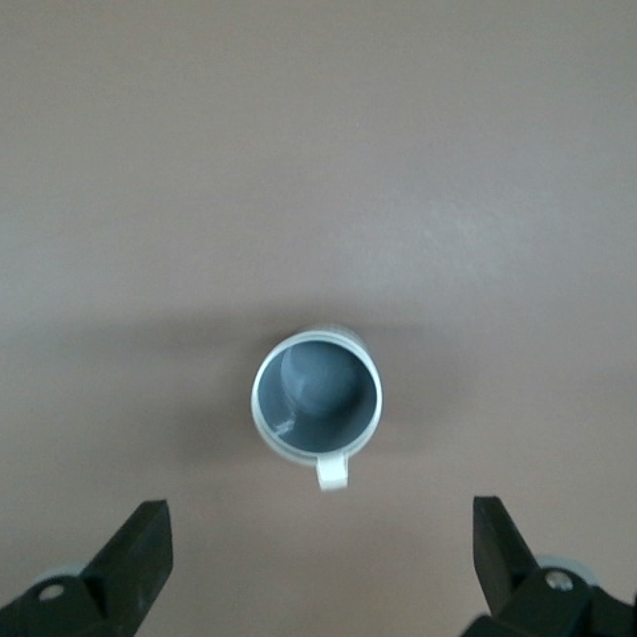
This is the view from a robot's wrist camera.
1. What is the lateral distance, with direction, from the gripper tips to the cup (m)?
0.019m to the left.
2. How far to go forward till I'm level with the cup (m)?
Around 0.246m.
